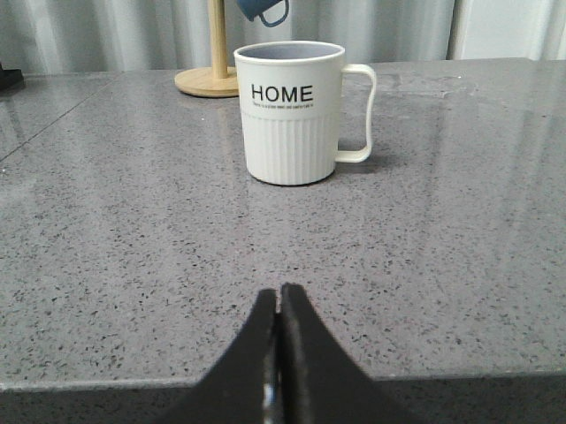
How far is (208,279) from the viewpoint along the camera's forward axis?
9.68 inches

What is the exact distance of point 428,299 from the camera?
22.8 cm

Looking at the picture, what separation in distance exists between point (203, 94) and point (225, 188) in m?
0.270

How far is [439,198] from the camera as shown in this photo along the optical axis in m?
0.322

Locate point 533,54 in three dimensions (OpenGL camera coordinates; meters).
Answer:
(0.426, 0.248, -0.738)

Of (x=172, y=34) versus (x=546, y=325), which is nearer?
(x=546, y=325)

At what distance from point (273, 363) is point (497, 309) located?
18.0cm

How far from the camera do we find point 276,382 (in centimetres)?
7.6

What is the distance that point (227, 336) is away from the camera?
8.18 inches

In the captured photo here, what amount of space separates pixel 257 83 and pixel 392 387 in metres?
0.212

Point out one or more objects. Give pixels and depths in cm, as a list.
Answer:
- cup (289, 114): 31.3 cm

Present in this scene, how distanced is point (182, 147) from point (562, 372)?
0.343m

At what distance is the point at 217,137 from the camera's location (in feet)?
1.460

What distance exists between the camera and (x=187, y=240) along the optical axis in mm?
280

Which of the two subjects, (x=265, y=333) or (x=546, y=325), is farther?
(x=546, y=325)

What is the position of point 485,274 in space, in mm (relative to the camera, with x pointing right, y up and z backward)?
(114, -40, -244)

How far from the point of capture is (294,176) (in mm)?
340

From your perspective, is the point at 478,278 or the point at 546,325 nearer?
the point at 546,325
